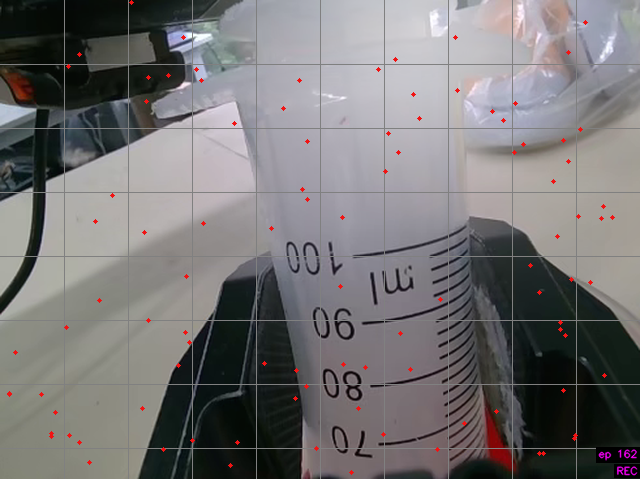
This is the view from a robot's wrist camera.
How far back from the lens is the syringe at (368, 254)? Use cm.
7.2
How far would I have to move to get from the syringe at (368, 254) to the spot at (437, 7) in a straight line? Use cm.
3.5
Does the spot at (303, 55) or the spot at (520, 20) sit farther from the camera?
spot at (520, 20)
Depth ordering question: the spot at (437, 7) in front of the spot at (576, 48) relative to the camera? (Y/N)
Y
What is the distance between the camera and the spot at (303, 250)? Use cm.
7.5
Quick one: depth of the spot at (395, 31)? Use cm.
7.0
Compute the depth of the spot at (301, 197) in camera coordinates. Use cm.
7.3
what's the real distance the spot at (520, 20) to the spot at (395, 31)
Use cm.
31.9
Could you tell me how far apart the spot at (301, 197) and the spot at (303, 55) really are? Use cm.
1.9
